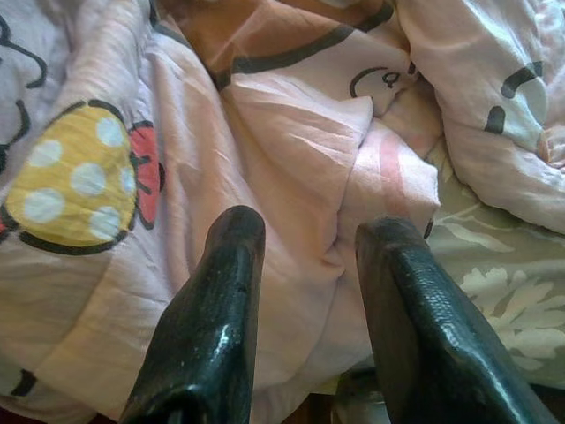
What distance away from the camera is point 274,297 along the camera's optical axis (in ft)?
0.697

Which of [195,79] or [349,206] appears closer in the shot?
[349,206]

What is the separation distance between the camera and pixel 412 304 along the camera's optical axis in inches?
2.43

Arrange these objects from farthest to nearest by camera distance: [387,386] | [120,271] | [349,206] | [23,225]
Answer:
[349,206] → [120,271] → [23,225] → [387,386]

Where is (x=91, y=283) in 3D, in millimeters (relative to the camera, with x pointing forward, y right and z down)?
(167, -90, 33)

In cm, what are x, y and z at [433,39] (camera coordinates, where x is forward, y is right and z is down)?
(22.9, 9.6, -11.1)

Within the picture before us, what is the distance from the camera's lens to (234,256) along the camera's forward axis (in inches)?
2.92

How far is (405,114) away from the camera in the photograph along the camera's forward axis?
260 millimetres

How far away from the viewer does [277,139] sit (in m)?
0.212

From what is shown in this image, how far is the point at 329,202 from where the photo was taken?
20.3 cm

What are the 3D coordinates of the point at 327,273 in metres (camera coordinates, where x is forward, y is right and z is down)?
(0.218, 0.026, 0.037)

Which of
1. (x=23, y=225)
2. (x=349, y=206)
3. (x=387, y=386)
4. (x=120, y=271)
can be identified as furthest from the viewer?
(x=349, y=206)

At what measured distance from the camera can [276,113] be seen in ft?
0.698

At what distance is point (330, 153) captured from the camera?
0.653 ft

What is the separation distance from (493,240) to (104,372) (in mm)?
248

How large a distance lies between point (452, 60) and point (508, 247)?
0.128m

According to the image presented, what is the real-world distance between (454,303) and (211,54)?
9.11 inches

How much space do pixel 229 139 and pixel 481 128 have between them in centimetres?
16.1

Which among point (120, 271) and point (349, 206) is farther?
point (349, 206)

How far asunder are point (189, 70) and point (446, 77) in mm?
166

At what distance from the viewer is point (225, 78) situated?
9.17 inches

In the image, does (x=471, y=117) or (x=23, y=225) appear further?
(x=471, y=117)

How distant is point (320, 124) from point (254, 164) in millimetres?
47
